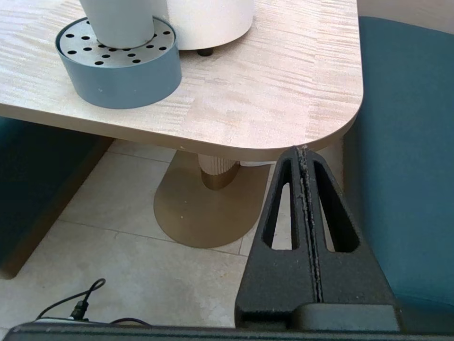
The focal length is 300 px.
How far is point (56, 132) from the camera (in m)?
0.91
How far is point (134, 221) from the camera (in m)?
1.02
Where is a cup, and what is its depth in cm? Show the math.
Location: (117, 23)
Edges: (91, 24), (153, 24)
Apparent span = 153 - 91 = 62 px
Real span ≈ 6.0 cm
Depth = focal length * real span / apparent span = 300 * 6.0 / 62 = 29.0 cm
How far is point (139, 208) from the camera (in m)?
1.06
